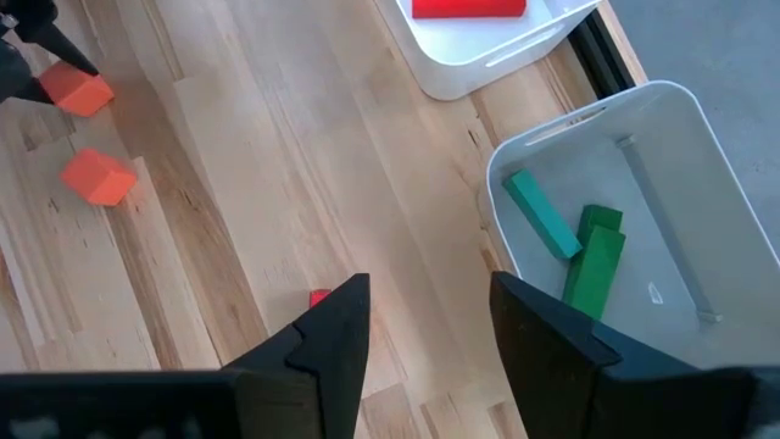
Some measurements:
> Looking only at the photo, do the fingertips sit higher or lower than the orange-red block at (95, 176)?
Lower.
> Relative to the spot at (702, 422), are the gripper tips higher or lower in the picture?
Higher.
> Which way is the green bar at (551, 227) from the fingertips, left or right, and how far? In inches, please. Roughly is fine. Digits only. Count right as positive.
+4
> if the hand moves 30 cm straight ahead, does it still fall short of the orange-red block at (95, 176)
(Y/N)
N.
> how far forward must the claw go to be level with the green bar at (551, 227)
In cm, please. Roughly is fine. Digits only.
17
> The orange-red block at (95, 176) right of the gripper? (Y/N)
N.
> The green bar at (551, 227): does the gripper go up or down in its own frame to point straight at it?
down
